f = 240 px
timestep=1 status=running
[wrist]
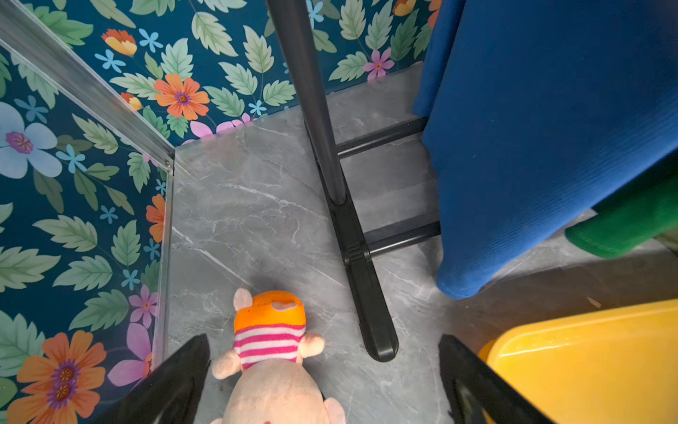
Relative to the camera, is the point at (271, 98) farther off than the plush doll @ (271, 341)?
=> yep
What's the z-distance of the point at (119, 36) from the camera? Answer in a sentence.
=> From where the picture was taken, the point at (119, 36) is about 33.4cm away.
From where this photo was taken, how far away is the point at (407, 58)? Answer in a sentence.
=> The estimated depth of the point at (407, 58) from the camera is 46.6cm.
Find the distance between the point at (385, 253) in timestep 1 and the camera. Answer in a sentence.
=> The camera is separated from the point at (385, 253) in timestep 1 by 32.9cm.
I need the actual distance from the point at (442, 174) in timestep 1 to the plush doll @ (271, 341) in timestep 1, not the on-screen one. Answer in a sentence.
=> The distance from the point at (442, 174) in timestep 1 to the plush doll @ (271, 341) in timestep 1 is 27.0cm.
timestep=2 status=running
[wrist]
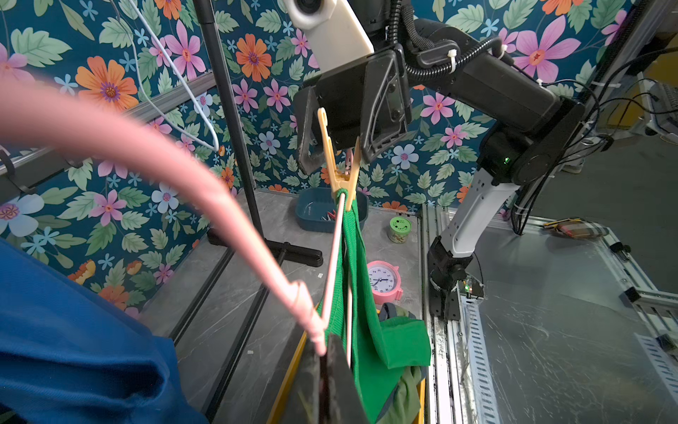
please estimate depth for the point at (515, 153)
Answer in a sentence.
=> From the lens, the point at (515, 153) is about 38.6cm away.
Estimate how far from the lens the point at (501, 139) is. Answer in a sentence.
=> In camera coordinates, the point at (501, 139) has a depth of 40.6cm.
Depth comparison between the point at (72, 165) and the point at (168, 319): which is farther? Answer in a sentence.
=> Looking at the point at (72, 165) and the point at (168, 319), the one further back is the point at (168, 319).
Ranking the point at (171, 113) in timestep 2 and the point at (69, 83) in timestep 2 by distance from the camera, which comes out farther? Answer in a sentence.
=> Between the point at (171, 113) in timestep 2 and the point at (69, 83) in timestep 2, the greater distance from the camera belongs to the point at (171, 113) in timestep 2.
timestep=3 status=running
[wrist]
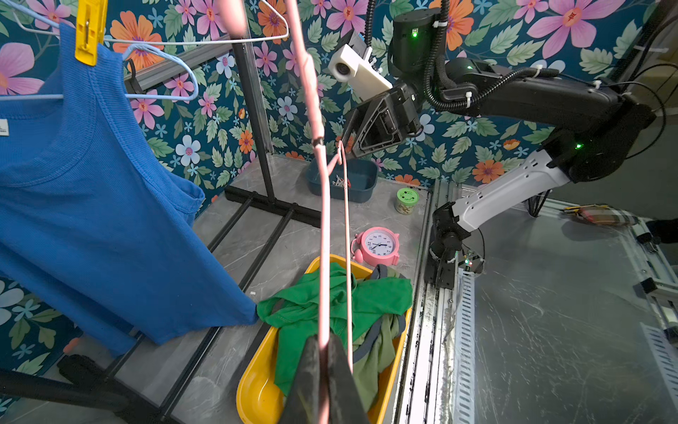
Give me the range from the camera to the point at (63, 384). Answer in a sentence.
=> The depth at the point at (63, 384) is 33.8cm.
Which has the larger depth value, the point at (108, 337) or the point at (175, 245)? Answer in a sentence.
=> As for the point at (108, 337) and the point at (175, 245), the farther away is the point at (108, 337).
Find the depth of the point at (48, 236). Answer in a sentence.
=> As far as I can tell, the point at (48, 236) is 30.4cm from the camera.
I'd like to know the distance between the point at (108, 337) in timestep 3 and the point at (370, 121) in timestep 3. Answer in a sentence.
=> In the real scene, the point at (108, 337) in timestep 3 and the point at (370, 121) in timestep 3 are separated by 60.3cm, point to point.
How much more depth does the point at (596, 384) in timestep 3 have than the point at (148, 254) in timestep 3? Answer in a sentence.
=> The camera's distance to the point at (596, 384) in timestep 3 is greater than its distance to the point at (148, 254) in timestep 3 by 10.9cm.
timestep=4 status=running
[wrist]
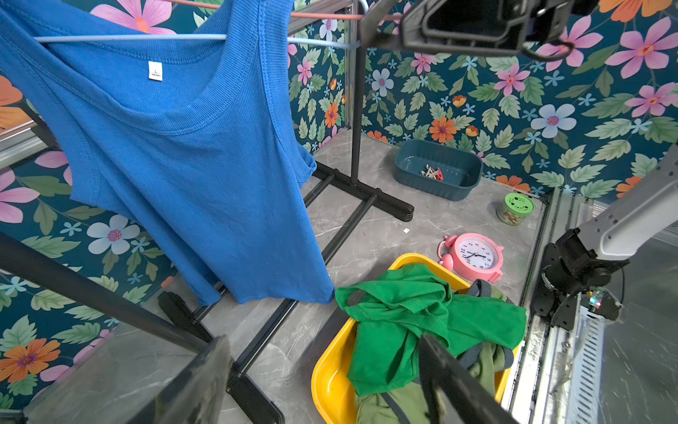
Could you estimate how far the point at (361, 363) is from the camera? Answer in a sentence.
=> From the viewpoint of this photo, the point at (361, 363) is 41.4cm away.
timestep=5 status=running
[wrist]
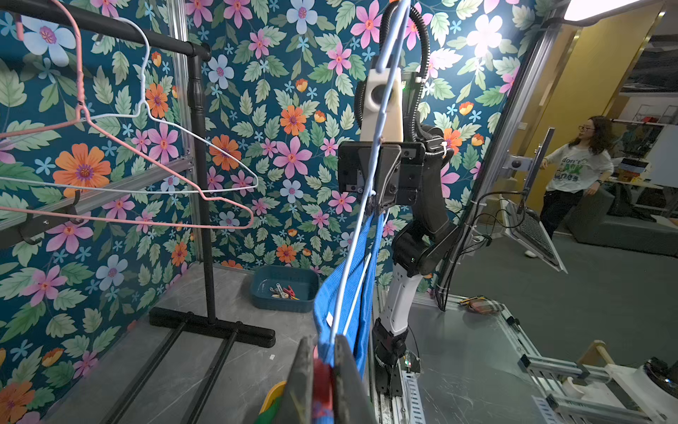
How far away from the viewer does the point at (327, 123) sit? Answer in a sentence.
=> The point at (327, 123) sits 80.9cm from the camera.
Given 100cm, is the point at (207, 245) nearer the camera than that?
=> yep
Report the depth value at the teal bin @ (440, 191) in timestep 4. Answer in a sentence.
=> The picture puts the teal bin @ (440, 191) in timestep 4 at a depth of 72.4cm.
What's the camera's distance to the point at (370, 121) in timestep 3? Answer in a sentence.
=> The range from the camera to the point at (370, 121) in timestep 3 is 32.0cm.
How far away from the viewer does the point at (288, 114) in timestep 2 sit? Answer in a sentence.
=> The distance between the lens and the point at (288, 114) in timestep 2 is 84.2cm.
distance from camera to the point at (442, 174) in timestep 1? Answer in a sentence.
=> The camera sees the point at (442, 174) in timestep 1 at a depth of 29.5cm.
